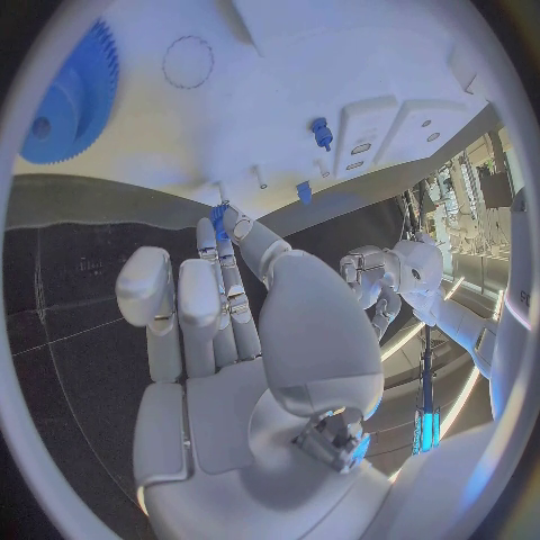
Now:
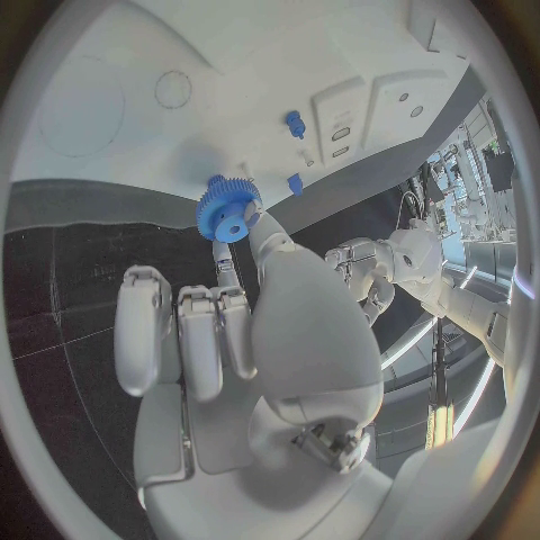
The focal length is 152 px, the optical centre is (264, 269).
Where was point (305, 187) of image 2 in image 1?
[312, 195]
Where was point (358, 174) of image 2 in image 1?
[363, 186]
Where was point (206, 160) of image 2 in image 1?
[215, 159]
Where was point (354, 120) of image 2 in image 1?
[377, 138]
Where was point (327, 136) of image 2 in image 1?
[348, 149]
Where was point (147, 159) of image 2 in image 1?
[145, 151]
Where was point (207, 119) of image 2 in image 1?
[226, 111]
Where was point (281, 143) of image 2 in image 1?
[300, 150]
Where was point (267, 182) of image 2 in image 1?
[275, 188]
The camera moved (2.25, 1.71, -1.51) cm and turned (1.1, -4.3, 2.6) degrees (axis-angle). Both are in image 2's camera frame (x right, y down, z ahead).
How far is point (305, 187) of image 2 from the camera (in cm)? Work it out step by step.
Match in image 1: (312, 195)
Lens distortion: too large to triangulate
Depth by eye ≈ 27.6 cm
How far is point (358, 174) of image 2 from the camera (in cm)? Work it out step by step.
Match in image 1: (363, 186)
Lens distortion: too large to triangulate
Depth by eye ≈ 27.9 cm
